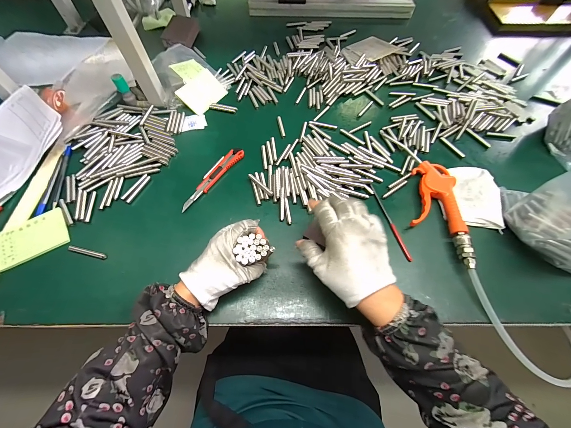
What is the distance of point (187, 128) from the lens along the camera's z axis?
0.498 meters

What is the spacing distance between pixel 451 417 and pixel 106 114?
721 millimetres

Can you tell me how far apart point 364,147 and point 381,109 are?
0.470 ft

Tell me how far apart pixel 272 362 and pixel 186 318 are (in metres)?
0.291

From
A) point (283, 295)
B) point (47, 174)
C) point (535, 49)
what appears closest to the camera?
point (283, 295)

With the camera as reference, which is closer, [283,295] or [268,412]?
[283,295]

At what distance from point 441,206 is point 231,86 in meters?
0.503

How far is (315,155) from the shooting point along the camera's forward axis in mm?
456

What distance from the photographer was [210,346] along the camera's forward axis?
0.501 metres

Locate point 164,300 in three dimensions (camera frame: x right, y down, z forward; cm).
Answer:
(-13.9, 9.9, 27.7)

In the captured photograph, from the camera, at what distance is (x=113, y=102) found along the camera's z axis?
0.513 meters

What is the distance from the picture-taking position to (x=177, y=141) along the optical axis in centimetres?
47.8

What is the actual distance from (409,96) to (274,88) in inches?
12.33

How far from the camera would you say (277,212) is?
1.319 ft

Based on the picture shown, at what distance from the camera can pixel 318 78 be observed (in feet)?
1.893

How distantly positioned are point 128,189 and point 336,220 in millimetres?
365

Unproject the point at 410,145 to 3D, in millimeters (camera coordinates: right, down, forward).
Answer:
(248, -137, 479)

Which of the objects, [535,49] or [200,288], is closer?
[200,288]

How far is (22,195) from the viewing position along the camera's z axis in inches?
16.49

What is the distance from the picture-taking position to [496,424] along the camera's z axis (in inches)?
8.46

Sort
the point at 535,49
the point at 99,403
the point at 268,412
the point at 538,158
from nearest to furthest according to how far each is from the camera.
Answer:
1. the point at 99,403
2. the point at 268,412
3. the point at 538,158
4. the point at 535,49

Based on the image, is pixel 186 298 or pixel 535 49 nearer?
pixel 186 298

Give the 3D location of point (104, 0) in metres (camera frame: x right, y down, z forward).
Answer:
(-0.274, -0.324, 0.366)
